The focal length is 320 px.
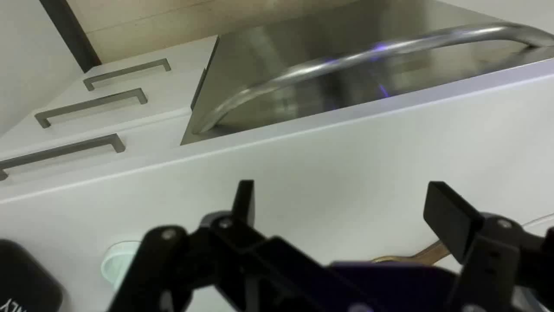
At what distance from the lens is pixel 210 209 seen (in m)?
0.488

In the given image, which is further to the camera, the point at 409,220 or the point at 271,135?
the point at 409,220

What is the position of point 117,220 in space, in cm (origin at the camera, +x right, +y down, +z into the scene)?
(-24.5, 9.6, 48.2)

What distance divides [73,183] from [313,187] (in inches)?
13.34

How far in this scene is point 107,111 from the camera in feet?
2.284

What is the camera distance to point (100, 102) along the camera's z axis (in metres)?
0.686

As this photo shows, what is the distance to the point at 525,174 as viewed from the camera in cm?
51.6

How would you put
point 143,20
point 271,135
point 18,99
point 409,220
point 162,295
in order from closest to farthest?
point 162,295 < point 271,135 < point 409,220 < point 18,99 < point 143,20

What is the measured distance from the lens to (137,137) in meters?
0.592

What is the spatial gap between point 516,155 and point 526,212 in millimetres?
152

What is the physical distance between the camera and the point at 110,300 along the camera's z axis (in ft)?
1.964

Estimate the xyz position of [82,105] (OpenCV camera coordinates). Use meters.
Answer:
(-0.429, -0.113, 0.693)

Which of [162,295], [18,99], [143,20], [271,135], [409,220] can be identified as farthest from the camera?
[143,20]

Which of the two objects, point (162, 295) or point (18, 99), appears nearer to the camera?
point (162, 295)

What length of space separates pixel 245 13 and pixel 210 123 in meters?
0.861

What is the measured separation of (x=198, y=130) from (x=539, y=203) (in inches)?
23.77

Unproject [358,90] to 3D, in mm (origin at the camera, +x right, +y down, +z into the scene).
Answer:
(129, -107, 514)

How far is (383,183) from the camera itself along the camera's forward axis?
0.496 m

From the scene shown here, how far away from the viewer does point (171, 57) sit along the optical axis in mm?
1031

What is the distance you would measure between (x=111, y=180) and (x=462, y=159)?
1.689ft

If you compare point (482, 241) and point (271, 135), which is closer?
point (482, 241)

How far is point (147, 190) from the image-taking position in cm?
45.5

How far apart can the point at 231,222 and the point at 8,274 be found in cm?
53.8
